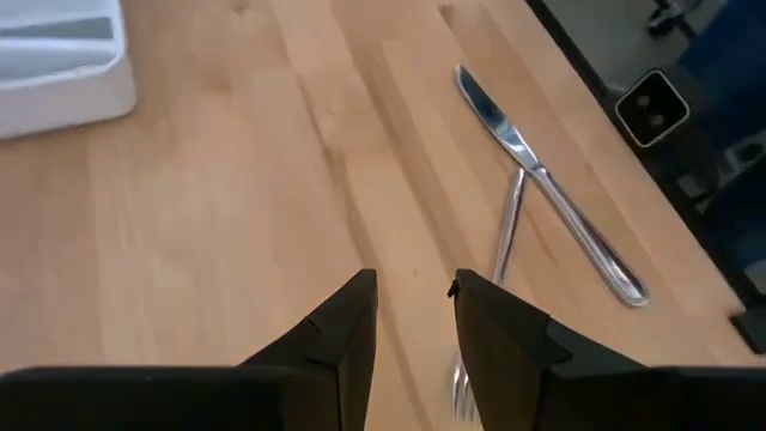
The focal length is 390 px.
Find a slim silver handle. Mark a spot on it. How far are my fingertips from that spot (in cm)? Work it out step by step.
Where the fingertips would meet: pixel (421, 287), depth ~ 11.0 cm
Slim silver handle: pixel (624, 283), depth ~ 25.1 cm
Forward = object depth - fingertip depth = 25.1 - 11.0 = 14.1 cm
Right of the fingertips ~ 14.5 cm
Down from the fingertips ~ 2.3 cm
Straight-line distance = sqrt(forward**2 + right**2 + down**2) = sqrt(14.1**2 + 14.5**2 + 2.3**2) = 20.4 cm
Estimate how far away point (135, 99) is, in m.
0.26
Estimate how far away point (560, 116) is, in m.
0.31
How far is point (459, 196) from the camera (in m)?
0.27
